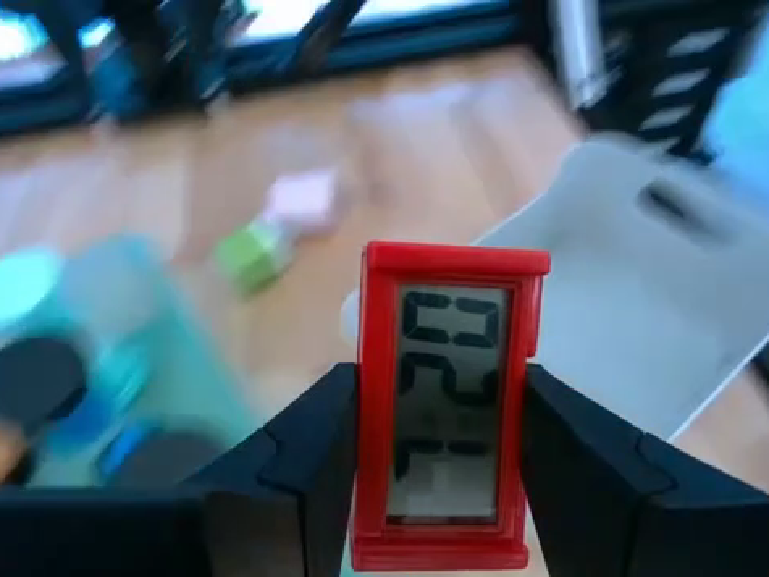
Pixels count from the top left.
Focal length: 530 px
**Measure the width of the grey display from the image. [centimeters] Leave out the unit.**
2.0

**Please estimate the real-world length of the grey display, taking its longest visible dimension. [centimeters] Leave out the unit.**
4.5

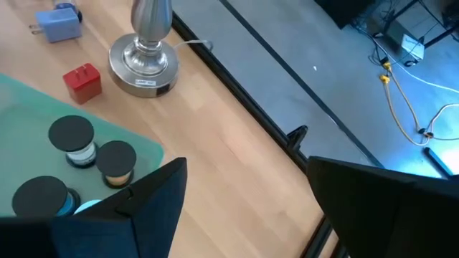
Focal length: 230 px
**Measure the width of the small red block at pixel (82, 82) from the image. [centimeters] Leave out the unit.**
5.3

